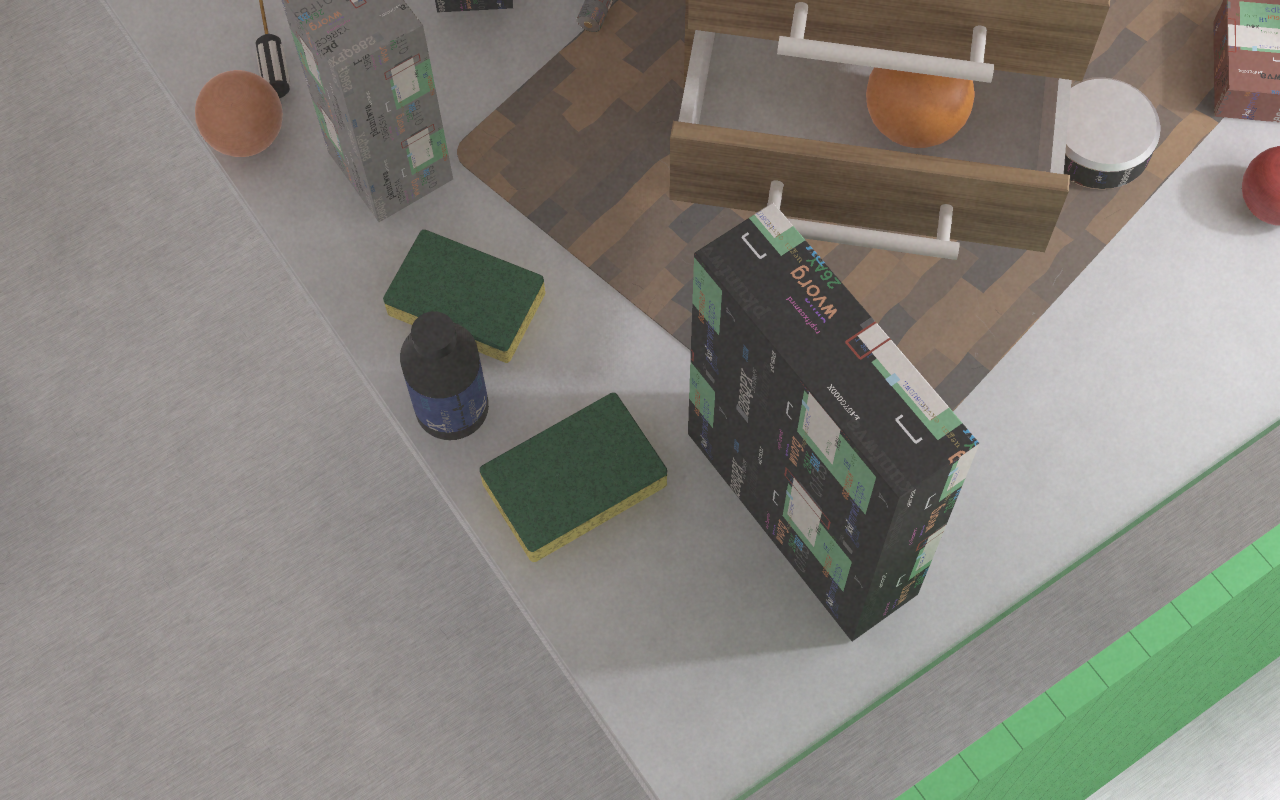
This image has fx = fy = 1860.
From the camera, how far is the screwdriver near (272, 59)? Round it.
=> 1.5 meters.
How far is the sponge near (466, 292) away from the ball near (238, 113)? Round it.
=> 0.2 meters.
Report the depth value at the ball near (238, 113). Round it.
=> 1.4 meters.
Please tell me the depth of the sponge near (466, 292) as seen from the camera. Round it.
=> 1.4 meters.
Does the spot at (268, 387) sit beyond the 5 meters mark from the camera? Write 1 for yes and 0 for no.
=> 0
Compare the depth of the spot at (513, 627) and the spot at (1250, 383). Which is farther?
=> The spot at (513, 627).
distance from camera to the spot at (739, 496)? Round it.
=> 1.3 meters.
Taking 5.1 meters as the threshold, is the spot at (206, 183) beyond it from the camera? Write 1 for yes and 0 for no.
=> 0
